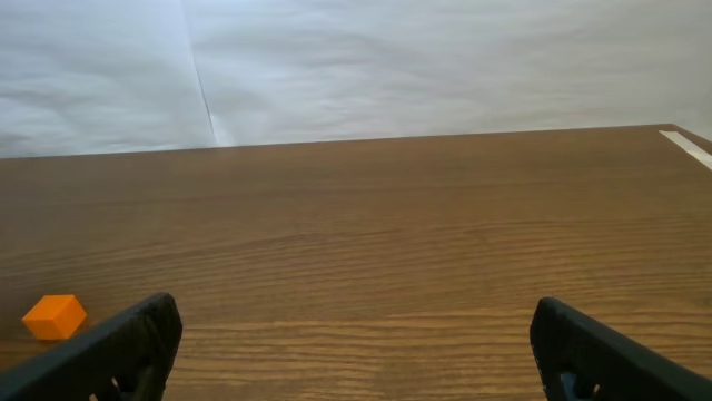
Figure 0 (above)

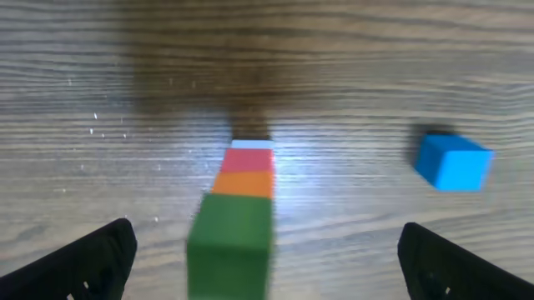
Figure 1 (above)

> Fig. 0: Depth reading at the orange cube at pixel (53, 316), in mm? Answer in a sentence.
It's 296 mm away.
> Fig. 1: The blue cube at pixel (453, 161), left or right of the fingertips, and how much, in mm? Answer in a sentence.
That's 106 mm right.
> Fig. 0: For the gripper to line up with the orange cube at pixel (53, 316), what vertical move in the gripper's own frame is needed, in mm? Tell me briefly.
Target offset 148 mm down.
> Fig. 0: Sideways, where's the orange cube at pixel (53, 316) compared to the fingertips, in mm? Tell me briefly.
About 249 mm left, I think.
